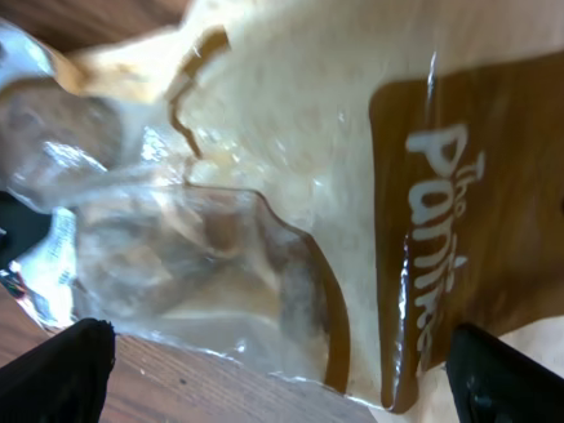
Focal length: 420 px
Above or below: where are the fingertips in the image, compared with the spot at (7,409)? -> above
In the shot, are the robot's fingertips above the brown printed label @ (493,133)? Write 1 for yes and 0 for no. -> 0
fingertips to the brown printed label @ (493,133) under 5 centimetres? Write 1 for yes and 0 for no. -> 0
